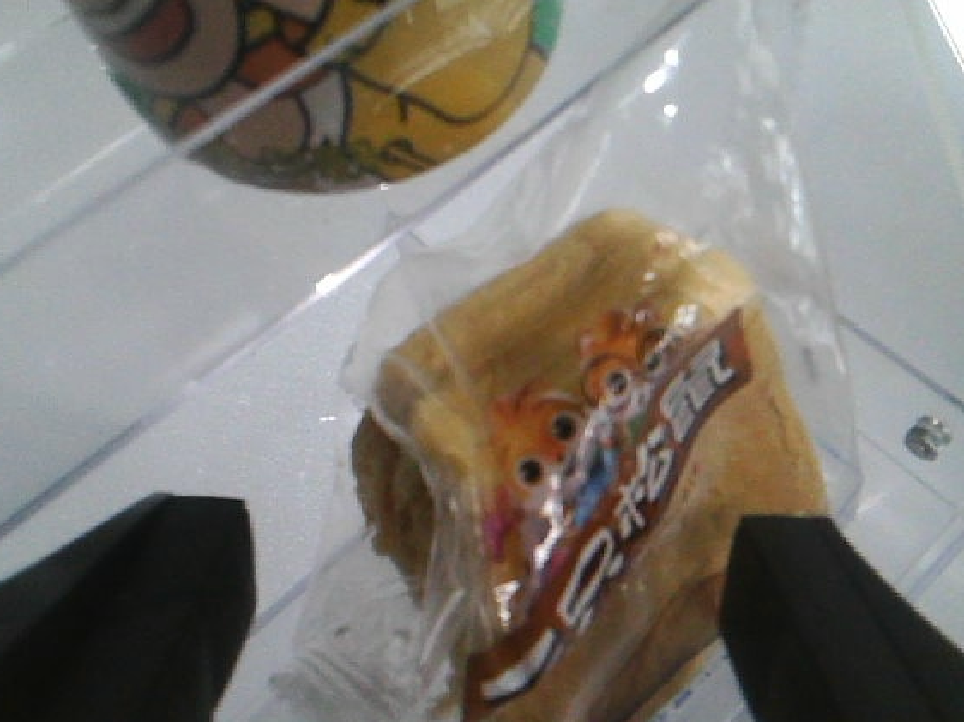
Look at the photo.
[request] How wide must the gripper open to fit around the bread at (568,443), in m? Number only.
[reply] 0.067
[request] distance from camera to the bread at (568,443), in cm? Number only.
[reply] 11.5
